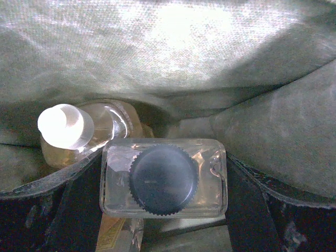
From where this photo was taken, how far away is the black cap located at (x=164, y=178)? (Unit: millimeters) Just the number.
95

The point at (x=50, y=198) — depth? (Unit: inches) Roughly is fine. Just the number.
3

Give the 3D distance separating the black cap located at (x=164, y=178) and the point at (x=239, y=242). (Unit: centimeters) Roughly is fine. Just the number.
5

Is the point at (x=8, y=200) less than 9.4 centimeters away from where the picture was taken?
Yes

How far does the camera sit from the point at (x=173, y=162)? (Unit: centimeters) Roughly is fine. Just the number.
10

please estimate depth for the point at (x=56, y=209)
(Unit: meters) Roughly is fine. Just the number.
0.07

